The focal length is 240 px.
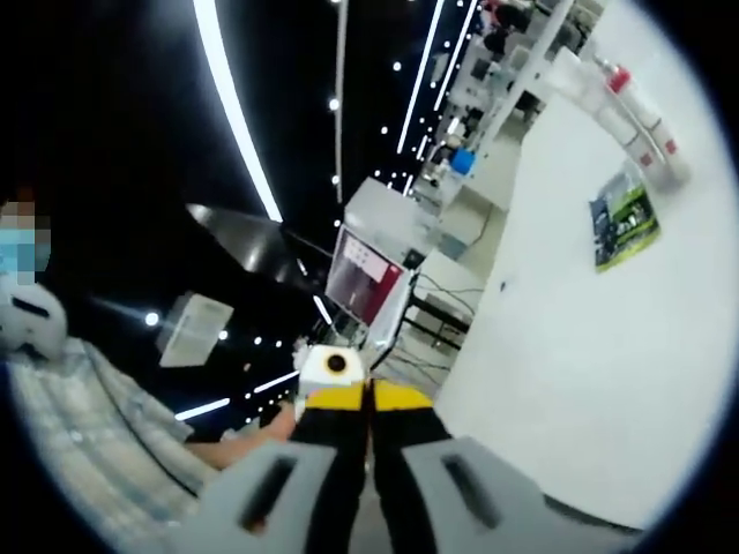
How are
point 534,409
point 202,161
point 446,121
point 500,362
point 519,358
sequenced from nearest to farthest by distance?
point 534,409 → point 519,358 → point 500,362 → point 202,161 → point 446,121

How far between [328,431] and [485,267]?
3024 millimetres

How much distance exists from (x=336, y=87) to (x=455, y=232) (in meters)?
2.824

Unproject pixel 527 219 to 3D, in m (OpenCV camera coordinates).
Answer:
(0.394, -0.138, 0.503)

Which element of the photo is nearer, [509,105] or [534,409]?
[534,409]

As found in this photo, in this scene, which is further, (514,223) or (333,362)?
(514,223)

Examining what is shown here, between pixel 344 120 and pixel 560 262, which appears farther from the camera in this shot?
pixel 344 120

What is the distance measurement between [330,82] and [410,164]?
321.1 cm

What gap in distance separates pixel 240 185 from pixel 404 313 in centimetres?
258.4

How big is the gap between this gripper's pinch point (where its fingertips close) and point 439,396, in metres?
0.437

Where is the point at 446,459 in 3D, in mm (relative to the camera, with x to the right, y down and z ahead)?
(21, 50, 49)

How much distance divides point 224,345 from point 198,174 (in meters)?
2.969

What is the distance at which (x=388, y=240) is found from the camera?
4.879m

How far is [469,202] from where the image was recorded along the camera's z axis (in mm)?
3571

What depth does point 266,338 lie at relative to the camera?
4805mm

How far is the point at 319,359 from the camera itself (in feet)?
0.839

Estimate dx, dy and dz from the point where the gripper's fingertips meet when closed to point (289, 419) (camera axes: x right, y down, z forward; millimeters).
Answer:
(-104, 112, 104)

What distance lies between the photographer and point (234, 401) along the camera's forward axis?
418.1 cm

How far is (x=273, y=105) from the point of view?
204.9 cm

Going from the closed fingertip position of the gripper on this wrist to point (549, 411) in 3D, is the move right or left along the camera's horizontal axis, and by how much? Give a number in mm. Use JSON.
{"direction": "right", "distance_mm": 186}

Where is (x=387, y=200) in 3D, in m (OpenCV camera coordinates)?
(0.369, -1.576, 4.921)

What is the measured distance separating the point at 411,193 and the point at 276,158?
11.182ft

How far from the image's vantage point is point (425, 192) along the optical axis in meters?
5.034

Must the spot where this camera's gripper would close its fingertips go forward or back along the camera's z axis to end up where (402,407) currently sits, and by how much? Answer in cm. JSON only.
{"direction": "back", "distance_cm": 4.7}

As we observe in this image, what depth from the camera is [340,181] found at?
4178mm

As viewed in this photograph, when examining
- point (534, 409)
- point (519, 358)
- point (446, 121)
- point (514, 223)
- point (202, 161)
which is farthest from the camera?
point (446, 121)

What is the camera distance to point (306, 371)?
24.5cm
